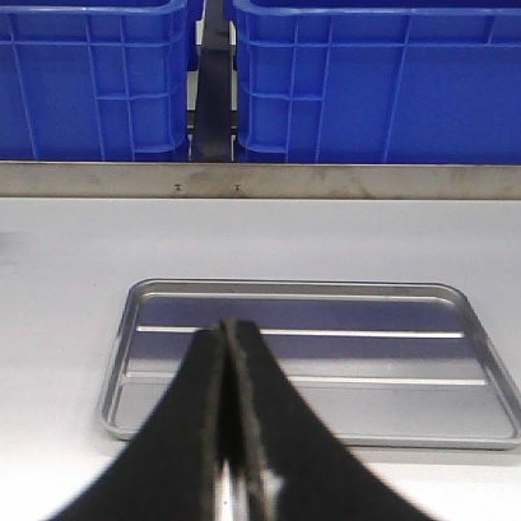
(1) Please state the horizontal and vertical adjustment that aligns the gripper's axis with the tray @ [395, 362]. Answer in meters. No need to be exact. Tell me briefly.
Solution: Move 0.11 m to the right and 0.16 m down.
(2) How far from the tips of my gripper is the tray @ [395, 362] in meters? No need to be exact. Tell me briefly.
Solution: The tray @ [395, 362] is 0.30 m away.
